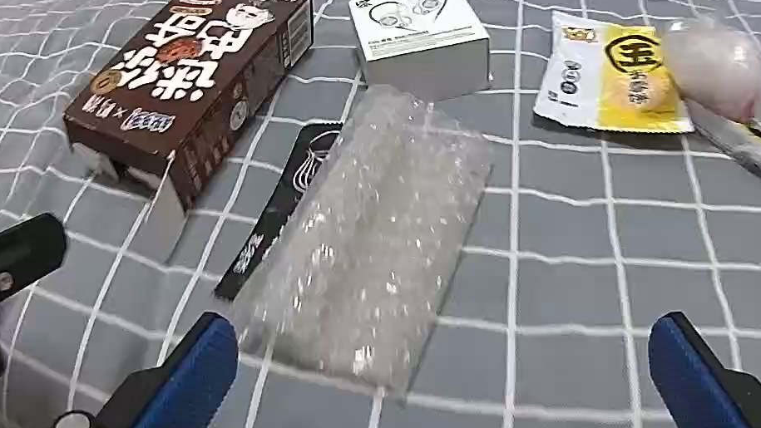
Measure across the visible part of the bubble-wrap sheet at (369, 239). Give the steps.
Real size: about 7.0 cm
Endpoints: (297, 210), (453, 274)
Size in pixels = sqrt((453 - 297)^2 + (274 - 210)^2) = 169 px
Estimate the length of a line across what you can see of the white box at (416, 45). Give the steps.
Real size: about 7.4 cm
Endpoints: (358, 55), (488, 33)
Size in pixels = sqrt((488 - 358)^2 + (55 - 33)^2) = 132 px
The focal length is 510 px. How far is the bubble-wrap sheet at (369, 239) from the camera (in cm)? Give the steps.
Depth = focal length * real size / size in pixels = 510 * 7.0 / 169 = 21.1 cm
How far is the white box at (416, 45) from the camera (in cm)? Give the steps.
Depth = focal length * real size / size in pixels = 510 * 7.4 / 132 = 28.6 cm
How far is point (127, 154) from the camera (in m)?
0.226
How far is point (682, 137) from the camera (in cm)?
27.8
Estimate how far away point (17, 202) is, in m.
0.240
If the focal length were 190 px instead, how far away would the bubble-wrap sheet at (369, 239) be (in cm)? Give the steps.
Depth = focal length * real size / size in pixels = 190 * 7.0 / 169 = 7.9 cm
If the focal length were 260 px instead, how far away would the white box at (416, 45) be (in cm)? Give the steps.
Depth = focal length * real size / size in pixels = 260 * 7.4 / 132 = 14.6 cm
